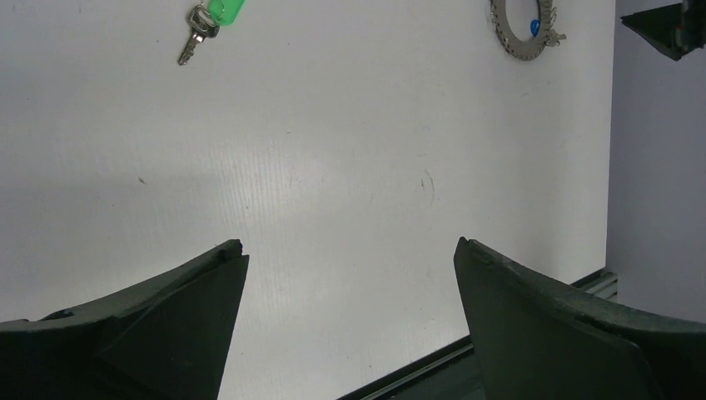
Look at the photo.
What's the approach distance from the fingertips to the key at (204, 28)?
approx. 226 mm
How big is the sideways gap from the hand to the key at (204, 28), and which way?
130 mm to the left
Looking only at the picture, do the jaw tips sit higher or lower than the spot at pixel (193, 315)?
higher
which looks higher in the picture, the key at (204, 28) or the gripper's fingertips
the key at (204, 28)
